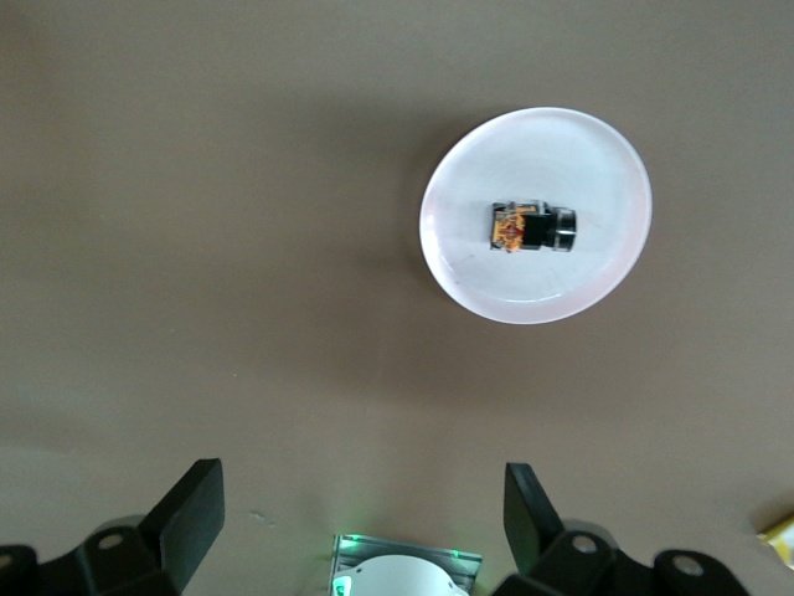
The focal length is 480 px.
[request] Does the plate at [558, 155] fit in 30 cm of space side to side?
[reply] Yes
